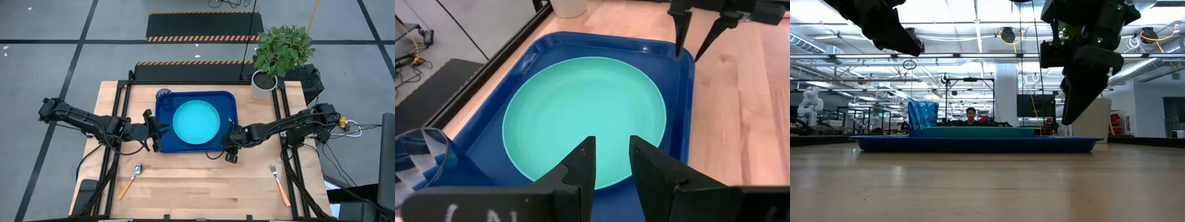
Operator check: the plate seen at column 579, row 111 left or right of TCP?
Left.
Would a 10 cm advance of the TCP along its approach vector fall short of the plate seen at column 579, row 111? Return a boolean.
True
